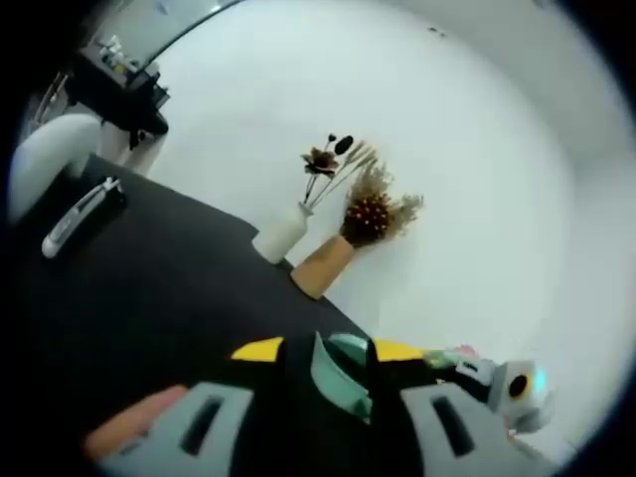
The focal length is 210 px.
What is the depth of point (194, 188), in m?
0.61
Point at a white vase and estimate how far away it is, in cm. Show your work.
Pixel: (279, 236)
Opposite edges: (274, 220), (296, 243)
Size in pixels = sqrt((296 - 274)^2 + (243 - 220)^2) = 32 px
Physical size: about 6.6 cm
Depth = focal length * physical size / size in pixels = 210 * 6.6 / 32 = 43.3 cm
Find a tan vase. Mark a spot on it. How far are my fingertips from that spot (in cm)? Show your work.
Where the fingertips would meet: at (323, 321), depth: about 12.4 cm
Tan vase: at (325, 263), depth: about 43.1 cm
Ahead = object depth - fingertip depth = 43.1 - 12.4 = 30.7 cm
Right of the fingertips: about -0.3 cm
Down from the fingertips: about -0.2 cm
Straight-line distance = sqrt(ahead^2 + right^2 + down^2) = sqrt(30.7^2 + (-0.3)^2 + (-0.2)^2) = 30.7 cm
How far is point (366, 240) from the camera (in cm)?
46.0
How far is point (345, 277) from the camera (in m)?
0.58
